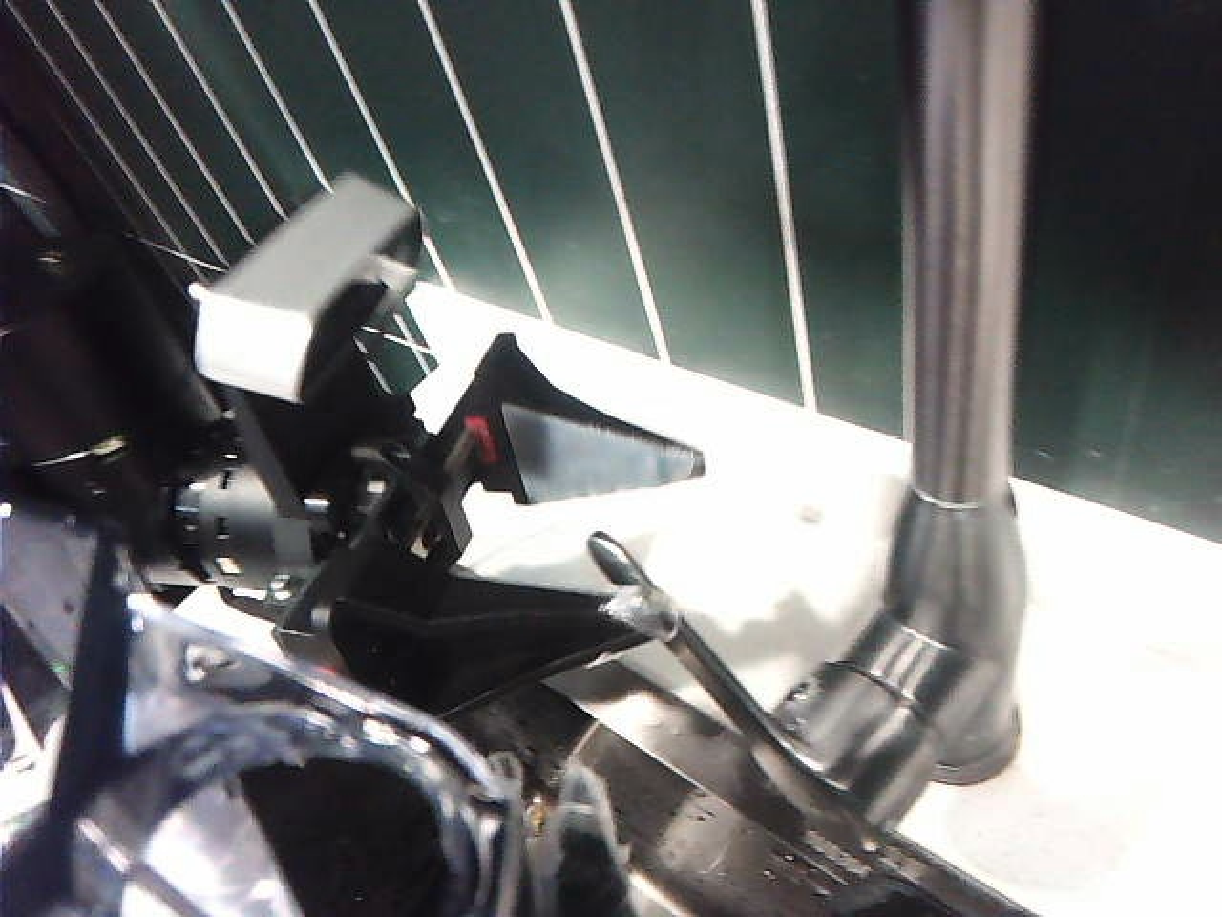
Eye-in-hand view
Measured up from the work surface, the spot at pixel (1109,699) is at 0.0 cm.
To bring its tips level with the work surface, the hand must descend 23.0 cm.
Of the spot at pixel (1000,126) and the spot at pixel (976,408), the spot at pixel (976,408) is lower.
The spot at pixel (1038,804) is 0.0 cm above the work surface.
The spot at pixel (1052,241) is 15.6 cm above the work surface.
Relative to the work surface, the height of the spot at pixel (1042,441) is 7.7 cm.
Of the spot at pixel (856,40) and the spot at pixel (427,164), the spot at pixel (427,164) is lower.
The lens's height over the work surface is 32.0 cm.
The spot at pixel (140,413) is 18.0 cm above the work surface.
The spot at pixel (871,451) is 5.0 cm above the work surface.
